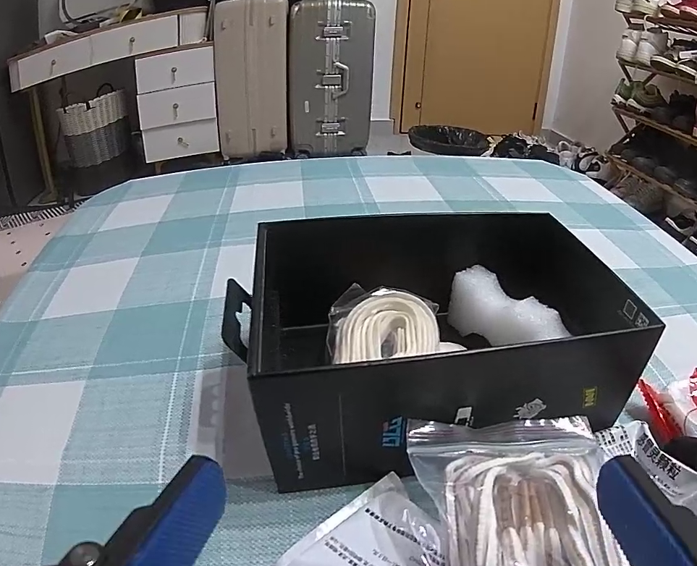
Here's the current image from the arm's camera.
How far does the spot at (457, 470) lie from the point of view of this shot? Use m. Looks like 0.136 m.
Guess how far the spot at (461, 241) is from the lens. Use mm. The camera is 257 mm from the spot at (461, 241).
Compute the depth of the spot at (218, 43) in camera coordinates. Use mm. The camera is 1571 mm from the spot at (218, 43).
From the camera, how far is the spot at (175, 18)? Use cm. It's roughly 148.3 cm from the lens.
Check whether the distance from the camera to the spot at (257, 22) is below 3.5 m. Yep.
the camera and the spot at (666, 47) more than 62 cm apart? Yep.
